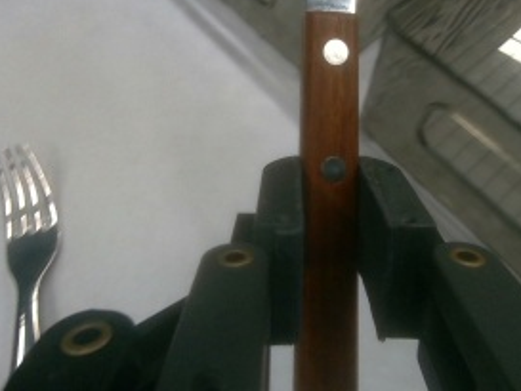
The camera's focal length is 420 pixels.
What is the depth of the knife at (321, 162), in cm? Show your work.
True size ~ 1.2 cm
Endpoints: (302, 162), (357, 162)
Apparent size = 357 - 302 = 55 px
Distance = focal length * true size / apparent size = 420 * 1.2 / 55 = 9.2 cm
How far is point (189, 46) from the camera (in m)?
0.249
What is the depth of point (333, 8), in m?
0.089
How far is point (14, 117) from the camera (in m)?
0.224
